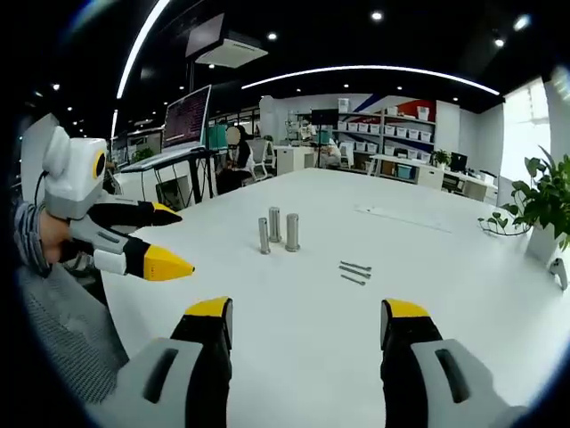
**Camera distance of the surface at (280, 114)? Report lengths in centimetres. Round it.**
roughly 554 cm

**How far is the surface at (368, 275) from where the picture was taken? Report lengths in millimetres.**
roughly 263 mm

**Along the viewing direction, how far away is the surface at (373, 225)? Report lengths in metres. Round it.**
roughly 0.42 m

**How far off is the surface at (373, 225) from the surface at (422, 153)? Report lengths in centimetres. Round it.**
roughly 488 cm

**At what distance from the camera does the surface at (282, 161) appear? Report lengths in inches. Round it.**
roughly 139 in

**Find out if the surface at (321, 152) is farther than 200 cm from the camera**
yes

